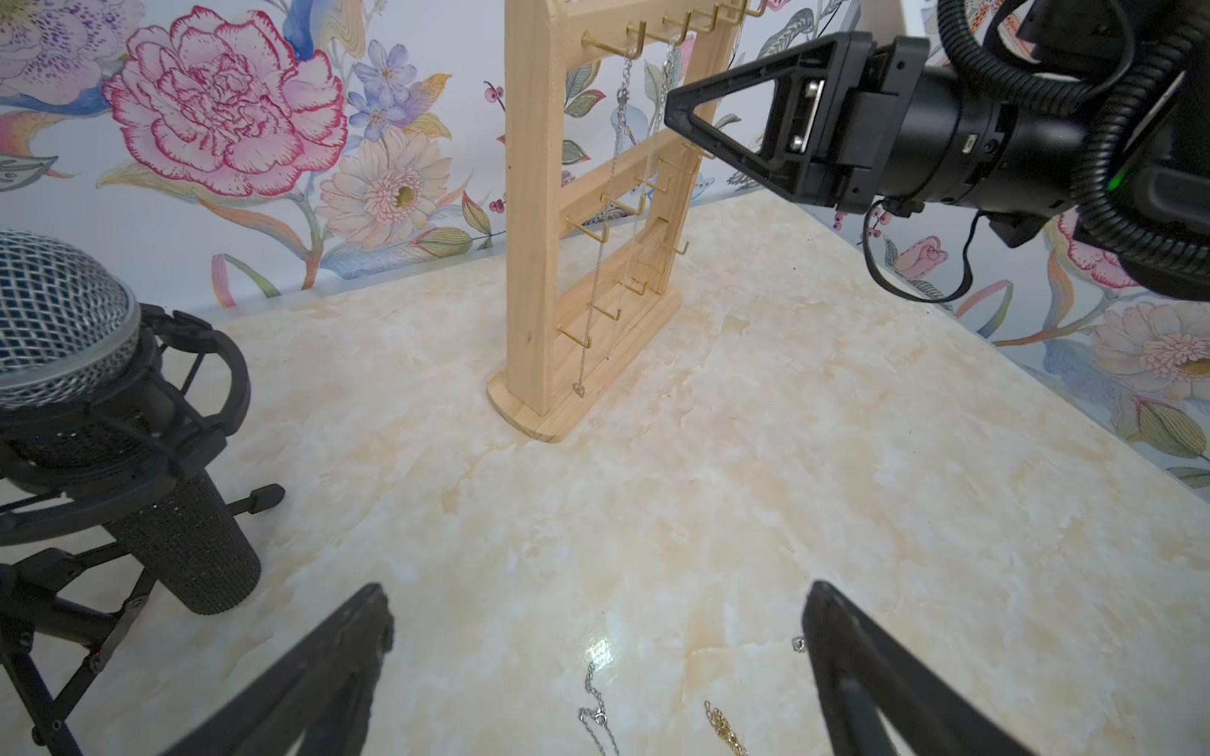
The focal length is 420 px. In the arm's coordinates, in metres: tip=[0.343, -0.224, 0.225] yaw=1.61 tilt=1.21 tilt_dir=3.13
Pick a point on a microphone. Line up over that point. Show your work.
Microphone: pixel (107, 439)
Going straight down, the gripper lands at: (554, 715)
Gap right in the picture ≈ -0.171 m
Gap up in the picture ≈ 0.058 m
Picture right, in the arm's axes = (cos(yaw), sin(yaw)) = (cos(1.61), sin(1.61)) = (-0.039, 0.999)
Picture up, in the arm's axes = (-sin(yaw), cos(yaw)) = (-0.999, -0.039)
Move = gap right × picture right + gap up × picture up = -0.171 × (-0.039, 0.999) + 0.058 × (-0.999, -0.039) = (-0.051, -0.173) m
Goal = tip + move = (0.343, -0.224) + (-0.051, -0.173) = (0.292, -0.397) m
Length of the move = √((-0.051)² + (-0.173)²) = 0.180 m
Lined up to begin with (within 0.02 m)? 0.180 ≥ 0.02, so no
